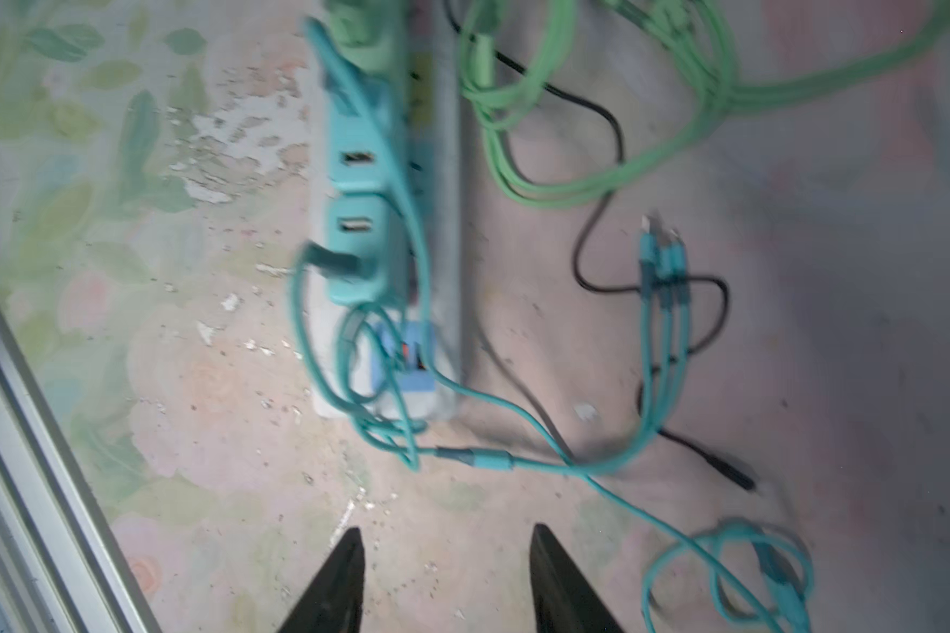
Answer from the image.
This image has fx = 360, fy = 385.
<question>Along the line the hand is pointing, how far ahead of the fingertips does the white power strip lie? Use cm. Digits only.</question>
<answer>14.2</answer>
<question>Is the gripper lined up with the white power strip to within 4 cm?</question>
<answer>nope</answer>
